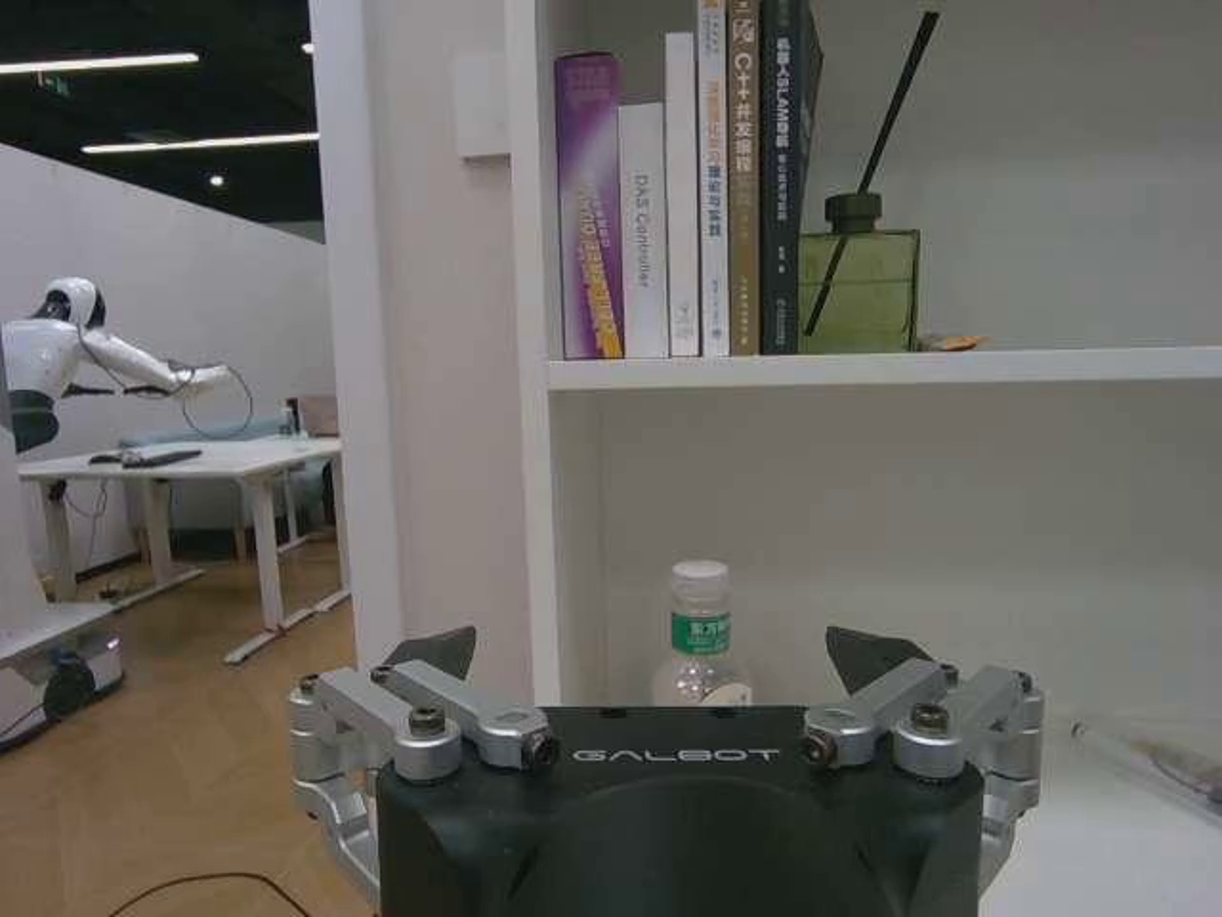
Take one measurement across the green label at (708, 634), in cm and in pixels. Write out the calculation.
Real size: about 3.7 cm
Edge pixels: (673, 634), (728, 634)
Apparent size = 728 - 673 = 55 px
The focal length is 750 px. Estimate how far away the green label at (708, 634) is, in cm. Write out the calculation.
Distance = focal length * real size / apparent size = 750 * 3.7 / 55 = 50.5 cm
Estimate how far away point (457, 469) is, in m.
0.743
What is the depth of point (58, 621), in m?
2.383
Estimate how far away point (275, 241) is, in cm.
528.1
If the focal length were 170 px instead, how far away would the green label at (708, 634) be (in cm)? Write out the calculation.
Distance = focal length * real size / apparent size = 170 * 3.7 / 55 = 11.4 cm
